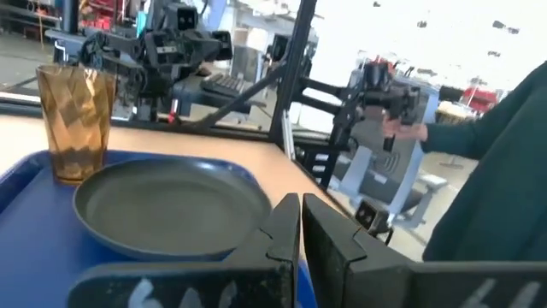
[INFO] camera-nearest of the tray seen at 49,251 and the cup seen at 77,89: the tray
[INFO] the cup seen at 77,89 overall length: 6.8 in
